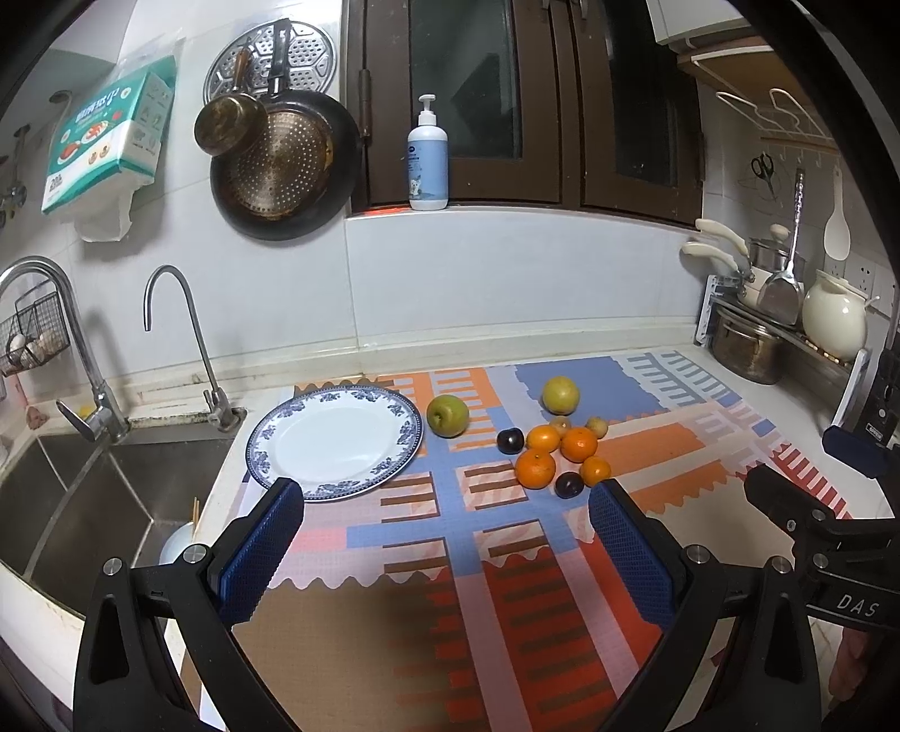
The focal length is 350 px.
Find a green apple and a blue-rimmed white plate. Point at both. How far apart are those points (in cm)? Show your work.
Green apple: at (448, 413), depth ≈ 38.4 cm
Blue-rimmed white plate: at (338, 441), depth ≈ 39.5 cm
Gap across the image ≈ 13.5 cm
Depth gap = 39.5 − 38.4 = 1.1 cm
Distance = √(gap across the image² + depth gap²) = √(13.5² + 1.1²) = 13.5 cm
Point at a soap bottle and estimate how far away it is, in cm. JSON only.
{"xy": [426, 151], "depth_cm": 41.2}
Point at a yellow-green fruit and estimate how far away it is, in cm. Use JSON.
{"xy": [561, 394], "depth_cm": 41.4}
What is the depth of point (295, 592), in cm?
22.4
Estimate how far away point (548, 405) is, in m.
0.425
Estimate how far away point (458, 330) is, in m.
0.554
